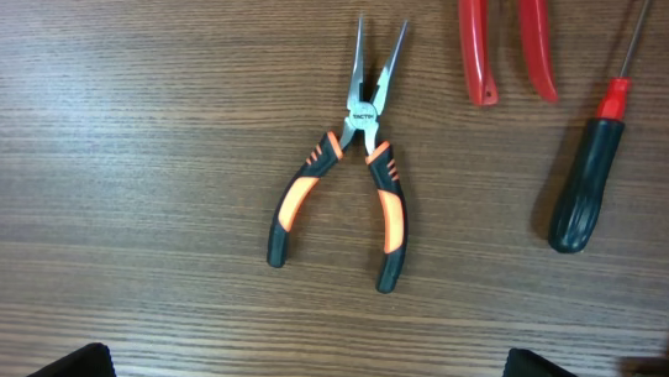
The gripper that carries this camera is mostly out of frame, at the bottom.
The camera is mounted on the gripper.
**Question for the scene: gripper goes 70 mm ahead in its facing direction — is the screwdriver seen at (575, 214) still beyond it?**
Yes.

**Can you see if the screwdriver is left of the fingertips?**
No.

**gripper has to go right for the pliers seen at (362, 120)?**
Yes.

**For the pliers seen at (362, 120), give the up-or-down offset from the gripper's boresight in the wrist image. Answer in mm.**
26 mm up.

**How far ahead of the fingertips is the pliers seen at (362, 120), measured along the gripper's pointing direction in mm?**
~167 mm.

